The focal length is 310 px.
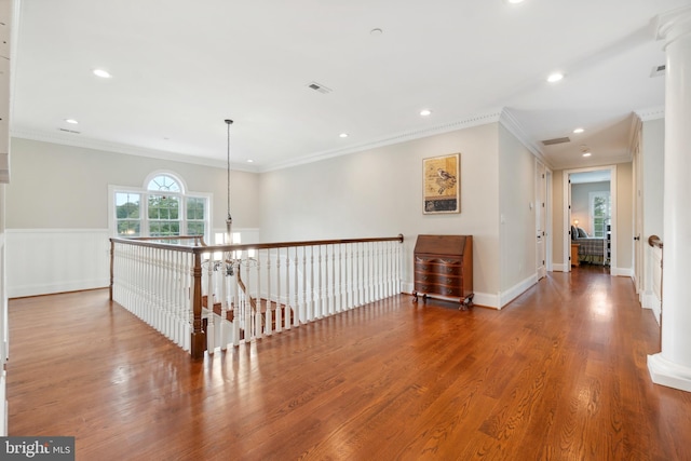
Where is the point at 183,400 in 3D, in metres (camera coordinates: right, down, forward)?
(-1.01, 1.06, 1.94)

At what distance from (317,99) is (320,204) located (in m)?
2.85

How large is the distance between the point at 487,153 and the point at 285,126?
289cm

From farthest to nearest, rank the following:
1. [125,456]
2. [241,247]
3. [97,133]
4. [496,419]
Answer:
[97,133]
[241,247]
[496,419]
[125,456]

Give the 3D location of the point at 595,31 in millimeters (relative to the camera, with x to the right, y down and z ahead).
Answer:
(1917, -1523, 2391)

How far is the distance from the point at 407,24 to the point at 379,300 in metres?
3.38

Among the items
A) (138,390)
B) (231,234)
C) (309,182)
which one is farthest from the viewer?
(309,182)

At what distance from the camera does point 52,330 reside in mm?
3273

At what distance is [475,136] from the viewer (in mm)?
4250

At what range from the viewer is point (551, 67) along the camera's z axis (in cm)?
292

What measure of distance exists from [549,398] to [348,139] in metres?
4.52

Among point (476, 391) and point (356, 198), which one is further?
point (356, 198)

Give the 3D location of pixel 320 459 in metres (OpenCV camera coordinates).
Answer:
(-0.12, 1.07, 1.45)

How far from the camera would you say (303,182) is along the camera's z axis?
21.9 ft

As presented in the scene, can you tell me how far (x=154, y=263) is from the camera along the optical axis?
3342 millimetres

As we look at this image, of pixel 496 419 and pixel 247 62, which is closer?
pixel 496 419

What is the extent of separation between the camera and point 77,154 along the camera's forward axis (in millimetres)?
5363

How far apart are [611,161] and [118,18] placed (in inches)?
341

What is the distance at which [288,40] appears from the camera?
2.50 m

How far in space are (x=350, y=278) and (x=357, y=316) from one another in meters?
0.63

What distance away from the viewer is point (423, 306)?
4.23 meters

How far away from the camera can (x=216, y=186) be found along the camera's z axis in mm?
7133

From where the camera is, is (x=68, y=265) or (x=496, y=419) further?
(x=68, y=265)
